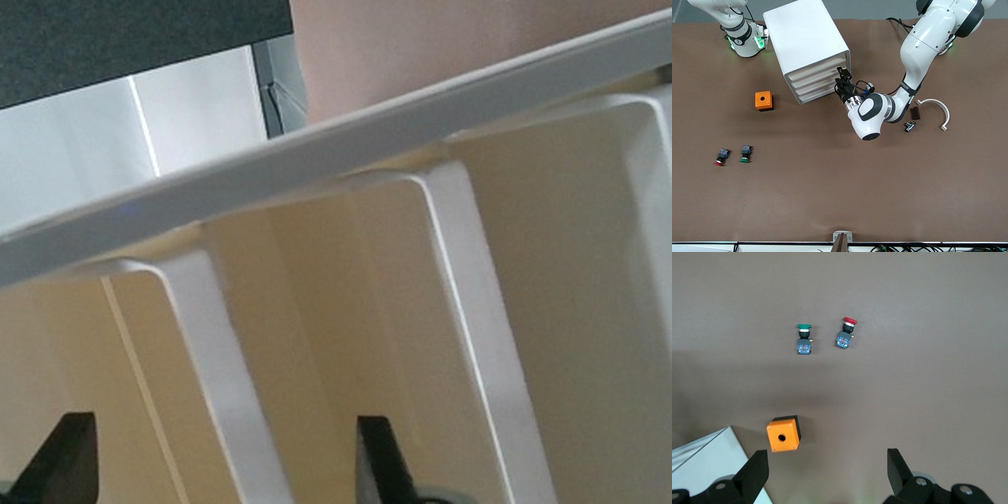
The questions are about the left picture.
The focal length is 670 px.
1. Pick the farther one: the pale cream drawer fronts @ [401, 364] or the surface at [401, 262]. Answer in a sentence.
Out of the pale cream drawer fronts @ [401, 364] and the surface at [401, 262], the one further from the camera is the pale cream drawer fronts @ [401, 364].
2. Pick the farther one: the surface at [478, 444] or the surface at [544, 102]. Answer in a sentence.
Out of the surface at [478, 444] and the surface at [544, 102], the one further from the camera is the surface at [478, 444].
3. Pick the farther one: the surface at [269, 438] or the surface at [364, 99]. Answer in a sentence.
Out of the surface at [269, 438] and the surface at [364, 99], the one further from the camera is the surface at [364, 99].
4. How much distance separates the camera from the surface at [444, 200]? Answer in a sentence.
From where the picture was taken, the surface at [444, 200] is about 0.169 m away.
5. If you stretched a string from the pale cream drawer fronts @ [401, 364] straight to the surface at [643, 131], how long would it be? Answer in a sentence.
Measured in 3D, the distance from the pale cream drawer fronts @ [401, 364] to the surface at [643, 131] is 0.107 m.
